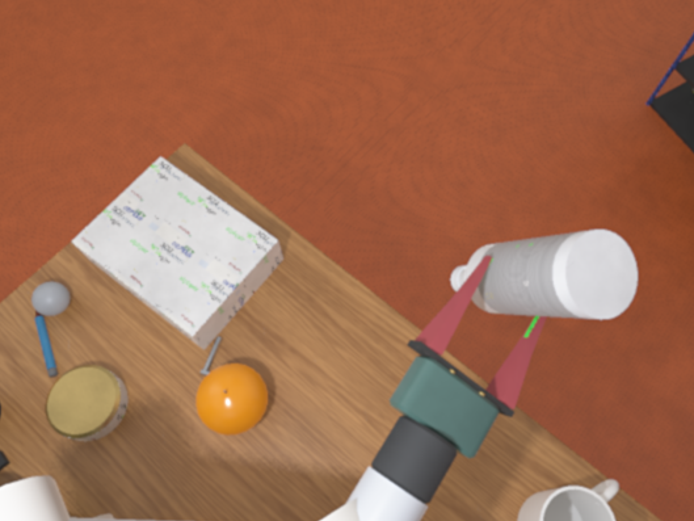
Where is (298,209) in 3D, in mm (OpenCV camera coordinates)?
(-145, -156, 1913)

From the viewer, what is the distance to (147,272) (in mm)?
787

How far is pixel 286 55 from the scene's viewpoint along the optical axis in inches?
84.24

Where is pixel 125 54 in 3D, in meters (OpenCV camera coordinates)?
(-0.742, -0.694, 2.148)

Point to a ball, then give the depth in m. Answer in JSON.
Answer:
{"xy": [50, 298], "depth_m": 0.801}

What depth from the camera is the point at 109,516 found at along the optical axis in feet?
2.03

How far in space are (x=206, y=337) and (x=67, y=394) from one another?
0.548ft

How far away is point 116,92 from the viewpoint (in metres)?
2.09

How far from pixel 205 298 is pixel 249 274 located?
0.198 ft

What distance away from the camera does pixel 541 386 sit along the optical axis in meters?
1.69

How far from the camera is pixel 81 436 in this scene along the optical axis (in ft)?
2.44

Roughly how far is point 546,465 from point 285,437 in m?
0.32

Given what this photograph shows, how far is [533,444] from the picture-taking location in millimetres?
760

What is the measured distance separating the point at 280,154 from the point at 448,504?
1.44 m

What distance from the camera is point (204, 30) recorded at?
2185 millimetres

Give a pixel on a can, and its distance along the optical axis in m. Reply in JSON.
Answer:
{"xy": [87, 403], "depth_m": 0.755}
